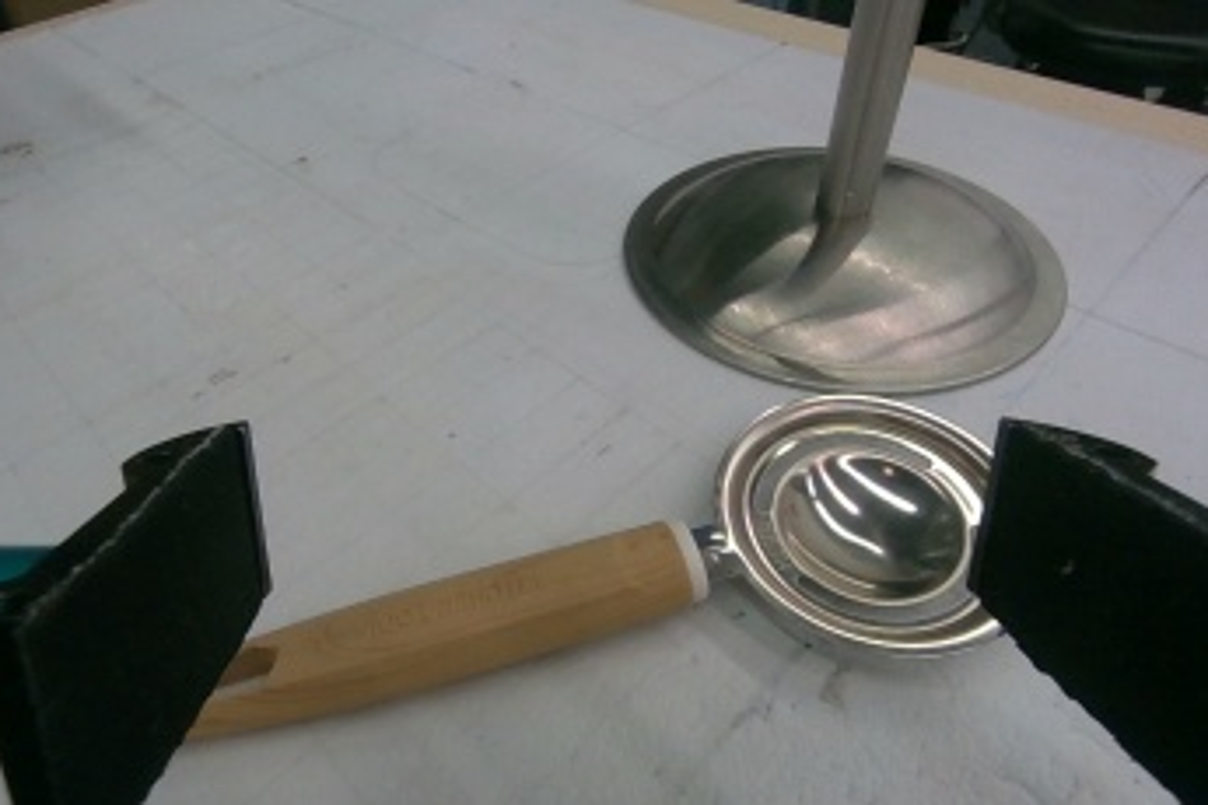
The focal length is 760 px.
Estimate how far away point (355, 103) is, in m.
0.387
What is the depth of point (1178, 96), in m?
0.891
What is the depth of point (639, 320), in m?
0.252
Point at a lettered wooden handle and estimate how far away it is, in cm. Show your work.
Location: (477, 621)
Endpoints: (428, 587), (455, 681)
Size in the image = sqrt((455 - 428)^2 + (681 - 587)^2) = 98 px
Real size: about 2.0 cm
Distance = focal length * real size / size in the image = 760 * 2.0 / 98 = 15.5 cm
